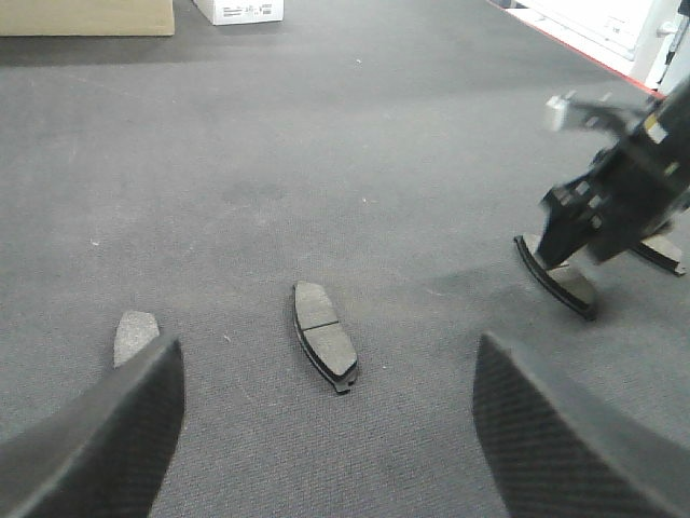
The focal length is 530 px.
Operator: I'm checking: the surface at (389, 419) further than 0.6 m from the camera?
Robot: Nope.
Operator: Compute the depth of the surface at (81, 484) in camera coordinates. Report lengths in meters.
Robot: Around 0.076 m.
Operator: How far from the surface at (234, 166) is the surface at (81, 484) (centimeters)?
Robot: Around 56.6 cm.
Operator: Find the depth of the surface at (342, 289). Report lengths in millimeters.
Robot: Around 479 mm.
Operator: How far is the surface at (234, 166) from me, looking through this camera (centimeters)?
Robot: Around 62.4 cm.
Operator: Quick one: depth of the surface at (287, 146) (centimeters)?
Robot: Around 67.2 cm.
